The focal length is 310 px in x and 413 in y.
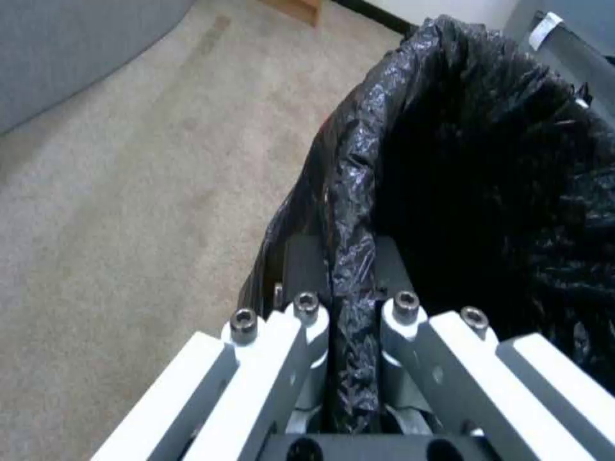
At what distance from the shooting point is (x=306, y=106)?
0.88 meters

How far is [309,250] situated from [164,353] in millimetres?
387

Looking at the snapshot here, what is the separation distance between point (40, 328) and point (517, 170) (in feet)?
1.74

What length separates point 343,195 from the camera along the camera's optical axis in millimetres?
110

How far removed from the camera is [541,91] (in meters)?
0.17

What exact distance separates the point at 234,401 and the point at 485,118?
179 mm

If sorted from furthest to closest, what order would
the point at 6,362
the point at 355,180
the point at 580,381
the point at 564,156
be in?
the point at 6,362
the point at 564,156
the point at 355,180
the point at 580,381

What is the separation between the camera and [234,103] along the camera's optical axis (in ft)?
2.57

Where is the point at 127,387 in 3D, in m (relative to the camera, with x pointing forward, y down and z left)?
(0.393, 0.150, 0.229)

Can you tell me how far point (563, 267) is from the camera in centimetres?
19.5

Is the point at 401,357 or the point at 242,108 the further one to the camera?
the point at 242,108

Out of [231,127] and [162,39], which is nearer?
[231,127]

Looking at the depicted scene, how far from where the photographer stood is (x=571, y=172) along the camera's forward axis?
0.605 ft

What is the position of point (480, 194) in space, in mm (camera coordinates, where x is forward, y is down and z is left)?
(206, -18, -114)

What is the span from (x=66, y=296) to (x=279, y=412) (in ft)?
1.59

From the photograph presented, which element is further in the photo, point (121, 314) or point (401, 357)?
point (121, 314)

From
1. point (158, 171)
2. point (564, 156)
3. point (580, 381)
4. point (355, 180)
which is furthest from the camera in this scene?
point (158, 171)

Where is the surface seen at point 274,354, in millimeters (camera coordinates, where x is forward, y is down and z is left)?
(75, 23, 8)

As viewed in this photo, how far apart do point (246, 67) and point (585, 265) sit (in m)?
0.87

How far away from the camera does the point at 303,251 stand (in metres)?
0.12

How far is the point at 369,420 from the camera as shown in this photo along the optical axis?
0.09 meters

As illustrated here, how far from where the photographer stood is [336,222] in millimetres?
107

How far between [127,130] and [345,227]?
0.66 metres
